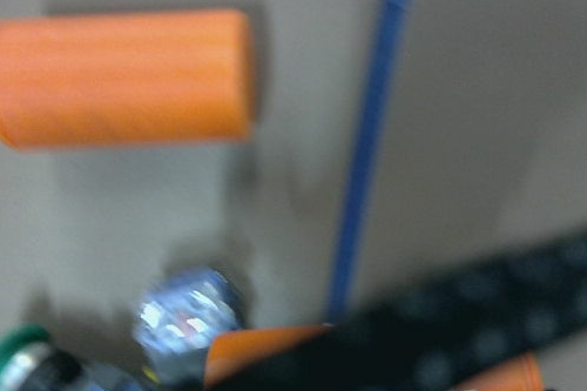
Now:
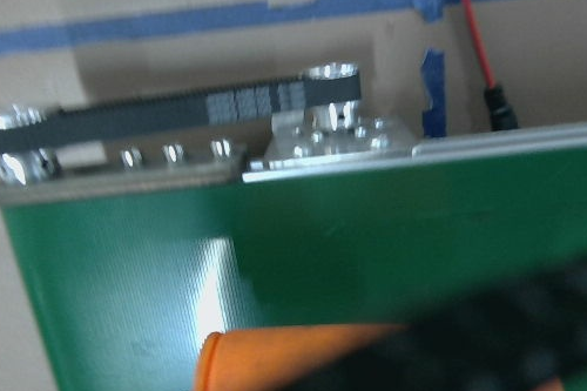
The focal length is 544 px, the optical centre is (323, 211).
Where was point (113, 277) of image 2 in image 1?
out of view
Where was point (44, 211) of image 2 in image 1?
out of view
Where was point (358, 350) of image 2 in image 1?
on the gripper
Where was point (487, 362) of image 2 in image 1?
on the gripper
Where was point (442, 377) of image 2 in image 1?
on the gripper
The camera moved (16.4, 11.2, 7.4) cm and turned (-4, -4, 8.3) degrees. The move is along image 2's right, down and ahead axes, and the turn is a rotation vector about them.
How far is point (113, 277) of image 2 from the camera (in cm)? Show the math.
In image 1: out of view, so can't triangulate
Depth by eye ≈ 17.3 cm
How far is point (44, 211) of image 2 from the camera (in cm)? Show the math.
In image 1: out of view, so can't triangulate
Depth by eye ≈ 16.6 cm
